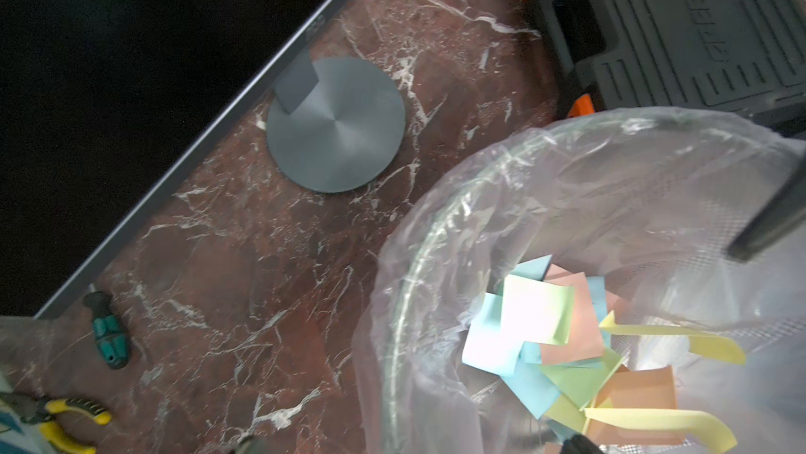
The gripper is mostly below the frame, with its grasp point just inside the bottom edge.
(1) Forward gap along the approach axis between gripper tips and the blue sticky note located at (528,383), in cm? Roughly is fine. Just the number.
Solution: 16
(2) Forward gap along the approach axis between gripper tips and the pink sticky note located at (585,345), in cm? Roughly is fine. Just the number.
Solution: 15
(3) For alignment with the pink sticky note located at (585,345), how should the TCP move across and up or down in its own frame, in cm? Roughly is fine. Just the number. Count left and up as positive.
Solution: -15, -9
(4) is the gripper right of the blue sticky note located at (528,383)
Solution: No
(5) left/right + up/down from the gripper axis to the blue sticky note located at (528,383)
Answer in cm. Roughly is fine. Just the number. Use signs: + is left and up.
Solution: -11, -14
